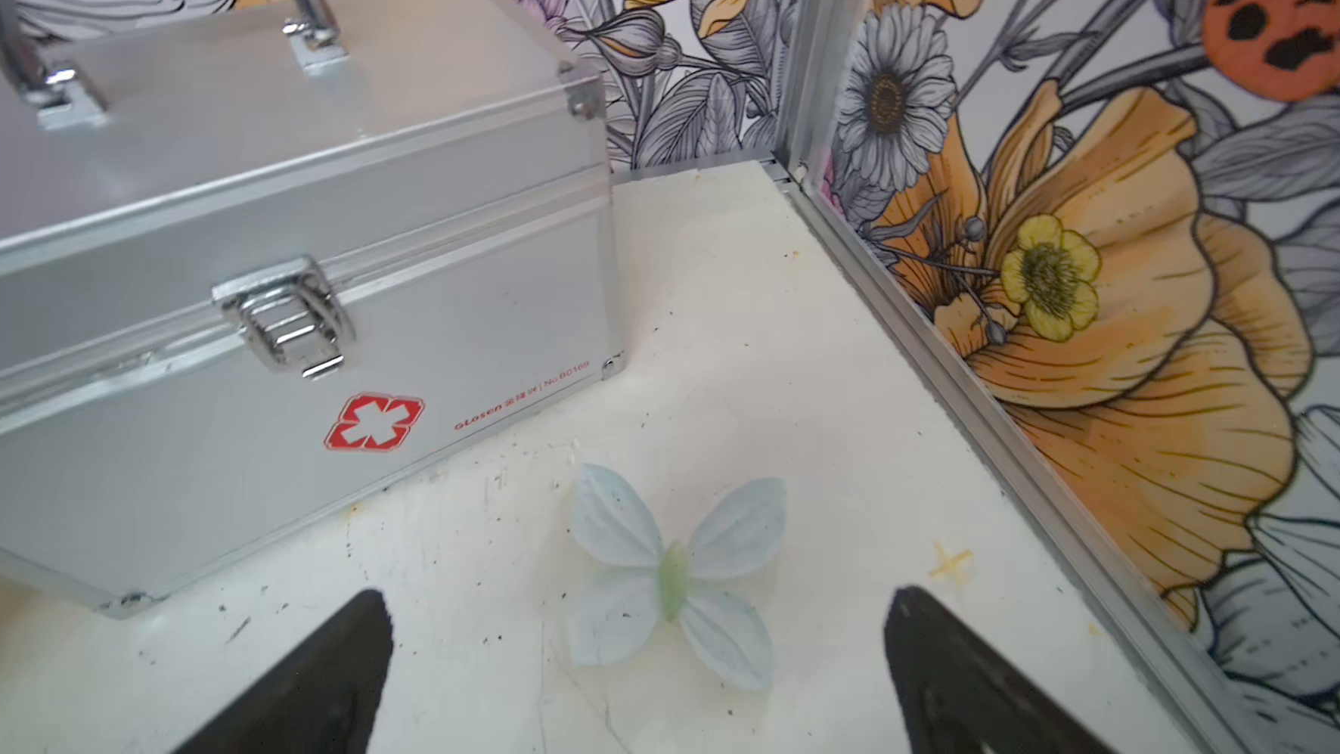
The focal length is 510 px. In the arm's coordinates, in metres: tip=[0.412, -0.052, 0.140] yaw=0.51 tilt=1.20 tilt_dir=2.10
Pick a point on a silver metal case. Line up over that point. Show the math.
Silver metal case: pixel (348, 219)
Where the gripper would land: (649, 722)
Offset right in the picture ≈ -0.093 m
Offset up in the picture ≈ 0.110 m
Picture right, in the arm's axes = (cos(yaw), sin(yaw)) = (cos(0.51), sin(0.51)) = (0.873, 0.488)
Picture up, in the arm's axes = (-sin(yaw), cos(yaw)) = (-0.488, 0.873)
Move = offset right * picture right + offset up * picture up = -0.093 * (0.873, 0.488) + 0.110 * (-0.488, 0.873) = (-0.135, 0.051) m
New position = tip + move = (0.412, -0.052) + (-0.135, 0.051) = (0.277, -0.001) m
Distance to move = sqrt((-0.135)^2 + 0.051^2) = 0.144 m
Lined up to begin with (within 0.02 m)? 0.144 >= 0.02, so no
